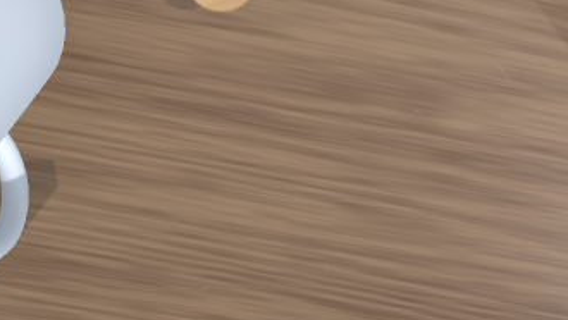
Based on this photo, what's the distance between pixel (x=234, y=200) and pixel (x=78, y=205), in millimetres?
70 millimetres
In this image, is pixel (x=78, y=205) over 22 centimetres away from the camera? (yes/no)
yes
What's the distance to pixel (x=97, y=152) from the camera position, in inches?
14.1 inches
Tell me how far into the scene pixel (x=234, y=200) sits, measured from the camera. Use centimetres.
36.6 centimetres
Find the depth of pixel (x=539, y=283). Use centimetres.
37.9 centimetres
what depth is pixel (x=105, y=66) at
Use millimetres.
337 millimetres
